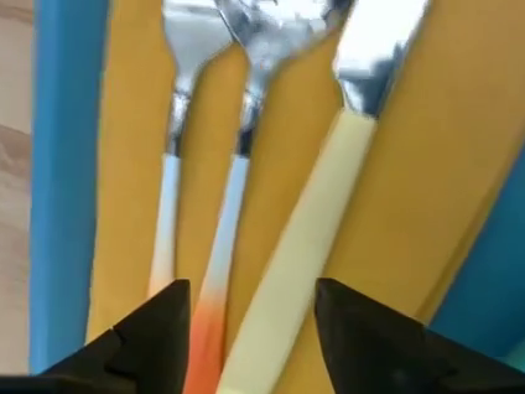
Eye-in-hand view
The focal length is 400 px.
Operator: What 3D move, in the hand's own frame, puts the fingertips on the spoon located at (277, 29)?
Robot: 0.006 meters right, 0.067 meters up and 0.014 meters forward
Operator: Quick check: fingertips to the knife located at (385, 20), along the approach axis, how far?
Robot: 0.009 meters
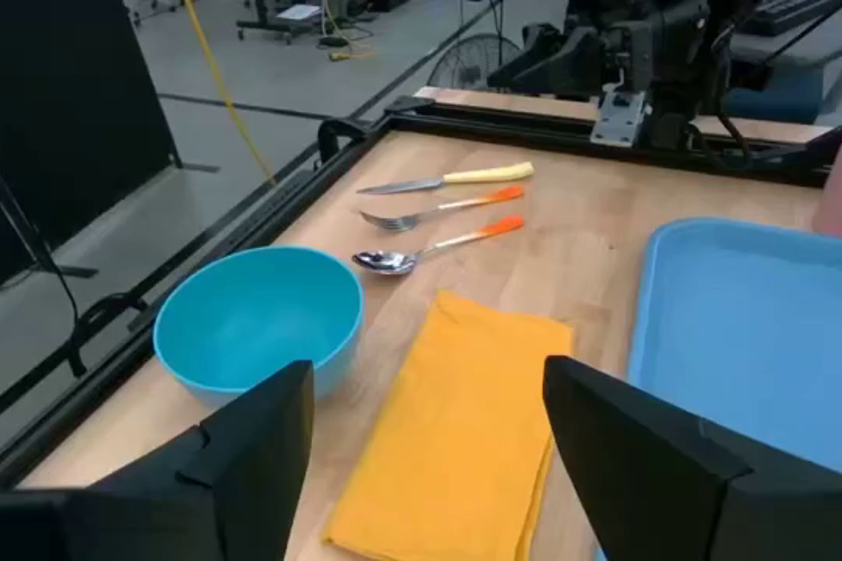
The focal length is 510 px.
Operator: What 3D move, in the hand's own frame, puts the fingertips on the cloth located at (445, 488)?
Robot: 0.031 meters right, 0.173 meters down and 0.158 meters forward
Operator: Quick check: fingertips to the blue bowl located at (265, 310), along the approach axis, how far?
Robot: 0.296 meters
